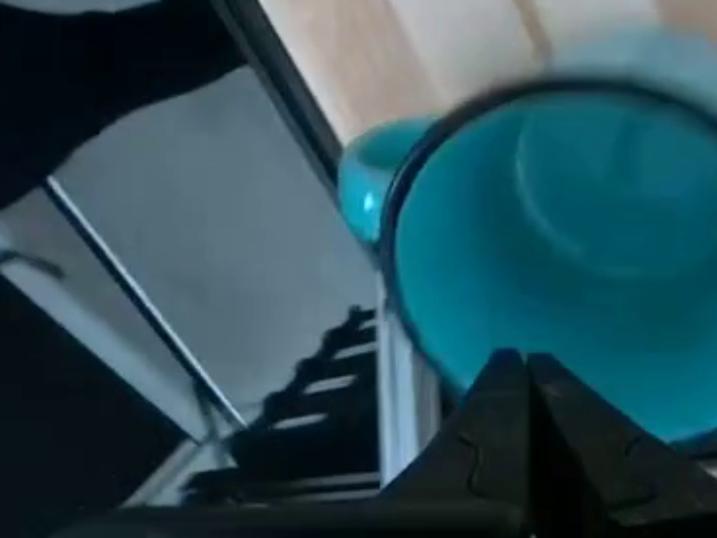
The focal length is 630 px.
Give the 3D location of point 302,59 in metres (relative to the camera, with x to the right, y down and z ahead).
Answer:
(-0.022, -0.087, 0.271)

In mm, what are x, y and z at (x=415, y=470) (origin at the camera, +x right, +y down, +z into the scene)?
(6, 21, 66)

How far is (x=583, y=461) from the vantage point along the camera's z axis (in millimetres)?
64

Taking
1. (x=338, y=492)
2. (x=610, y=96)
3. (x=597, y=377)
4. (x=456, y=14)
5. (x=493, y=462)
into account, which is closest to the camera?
(x=493, y=462)

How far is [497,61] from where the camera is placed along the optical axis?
0.231 metres

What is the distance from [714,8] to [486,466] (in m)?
0.188

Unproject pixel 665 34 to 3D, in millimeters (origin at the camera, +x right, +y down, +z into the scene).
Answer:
(102, -79, 197)

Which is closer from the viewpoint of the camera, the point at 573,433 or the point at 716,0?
the point at 573,433

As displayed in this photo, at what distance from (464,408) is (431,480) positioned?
18mm

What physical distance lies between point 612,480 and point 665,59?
0.177 metres

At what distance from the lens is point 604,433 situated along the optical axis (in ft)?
0.228

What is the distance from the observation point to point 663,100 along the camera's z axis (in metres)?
0.116

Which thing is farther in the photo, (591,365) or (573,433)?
(591,365)

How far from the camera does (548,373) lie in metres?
0.090

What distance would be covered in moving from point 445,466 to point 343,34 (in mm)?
222

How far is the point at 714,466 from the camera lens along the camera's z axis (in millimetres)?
262

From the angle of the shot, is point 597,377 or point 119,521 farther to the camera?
point 597,377

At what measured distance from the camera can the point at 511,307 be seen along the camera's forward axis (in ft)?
0.562

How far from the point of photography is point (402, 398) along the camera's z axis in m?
0.308

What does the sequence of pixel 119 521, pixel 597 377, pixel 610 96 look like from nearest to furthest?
1. pixel 119 521
2. pixel 610 96
3. pixel 597 377

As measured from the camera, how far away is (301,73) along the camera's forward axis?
0.275m

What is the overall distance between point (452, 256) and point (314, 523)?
0.139 meters
